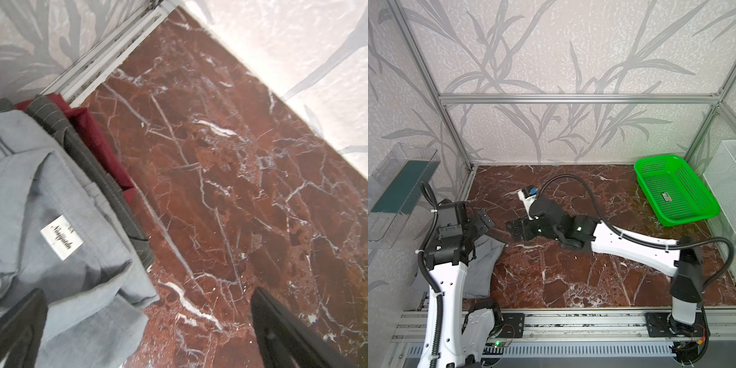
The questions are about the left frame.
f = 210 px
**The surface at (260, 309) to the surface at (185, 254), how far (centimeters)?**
About 25.4 centimeters apart.

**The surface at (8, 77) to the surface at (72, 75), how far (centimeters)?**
About 11.4 centimeters apart.

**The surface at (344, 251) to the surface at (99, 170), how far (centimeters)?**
About 53.4 centimeters apart.

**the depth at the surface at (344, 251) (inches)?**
Maybe 19.9 inches.

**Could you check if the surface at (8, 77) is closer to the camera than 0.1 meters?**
Nope

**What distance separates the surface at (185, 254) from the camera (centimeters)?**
33.9 centimeters.

